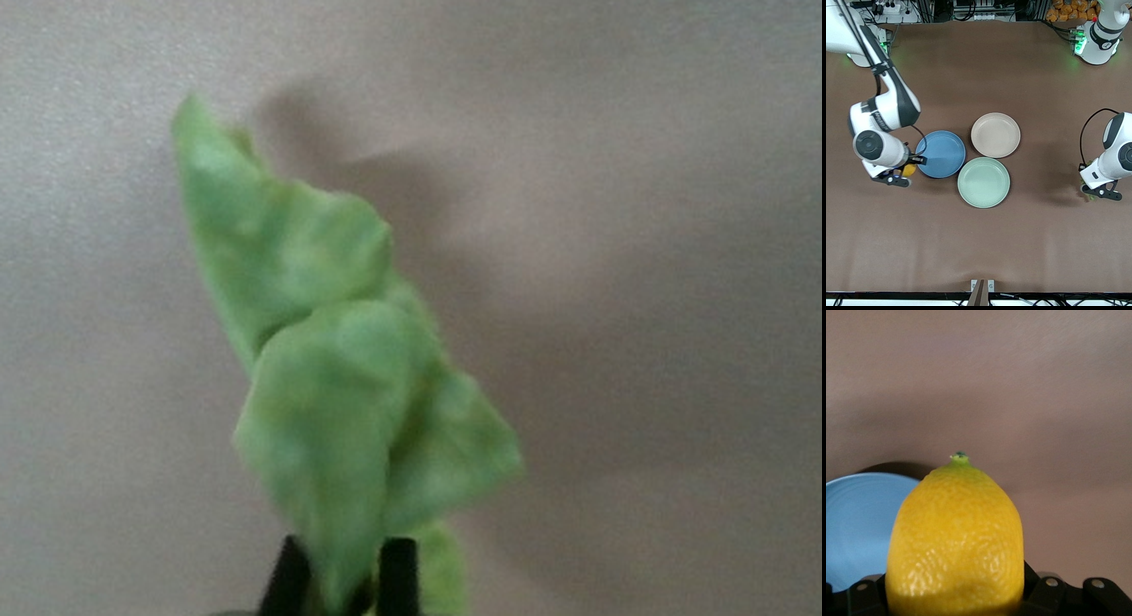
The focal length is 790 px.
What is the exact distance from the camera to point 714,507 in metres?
0.207

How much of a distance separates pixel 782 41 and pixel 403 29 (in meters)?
0.084

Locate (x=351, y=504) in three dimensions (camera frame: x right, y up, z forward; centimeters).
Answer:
(-1.1, -3.5, 14.0)

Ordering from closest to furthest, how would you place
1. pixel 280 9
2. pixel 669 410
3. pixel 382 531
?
pixel 382 531
pixel 280 9
pixel 669 410

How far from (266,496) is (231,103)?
0.336 ft

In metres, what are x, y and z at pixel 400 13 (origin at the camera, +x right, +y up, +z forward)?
(-0.002, 0.066, 0.176)

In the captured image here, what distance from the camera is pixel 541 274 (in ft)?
0.628

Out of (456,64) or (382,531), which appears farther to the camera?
(456,64)

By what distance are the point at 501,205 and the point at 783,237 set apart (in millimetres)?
67

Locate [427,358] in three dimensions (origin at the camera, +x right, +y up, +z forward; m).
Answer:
(0.003, -0.010, 0.154)

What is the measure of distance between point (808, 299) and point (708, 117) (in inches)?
2.00

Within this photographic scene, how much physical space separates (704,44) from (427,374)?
3.79 inches

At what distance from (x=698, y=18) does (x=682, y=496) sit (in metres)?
0.118

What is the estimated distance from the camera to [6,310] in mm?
200

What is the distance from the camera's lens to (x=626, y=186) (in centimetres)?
18.5

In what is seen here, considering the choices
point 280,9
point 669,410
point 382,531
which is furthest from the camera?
point 669,410

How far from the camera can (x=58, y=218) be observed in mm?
192

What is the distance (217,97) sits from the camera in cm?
18.2

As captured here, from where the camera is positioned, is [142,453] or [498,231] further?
[142,453]

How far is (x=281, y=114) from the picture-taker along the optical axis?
0.183m

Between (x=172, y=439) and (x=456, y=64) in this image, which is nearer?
(x=456, y=64)

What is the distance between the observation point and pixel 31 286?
197 mm

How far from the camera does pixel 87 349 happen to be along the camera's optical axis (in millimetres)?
202
